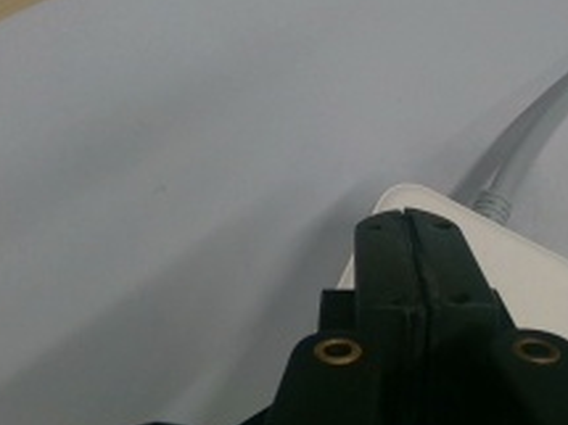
farther from camera: the spot at pixel 64,88 than the spot at pixel 558,407?
a. Yes
b. No
a
From this vantage point, how far off is the spot at pixel 104,167?
a. 19 cm
b. 26 cm
a
When you look at this photo, can you tell me which of the two, the spot at pixel 527,114 or the spot at pixel 215,172, is positioned farther away from the camera that took it?
a. the spot at pixel 527,114
b. the spot at pixel 215,172
a
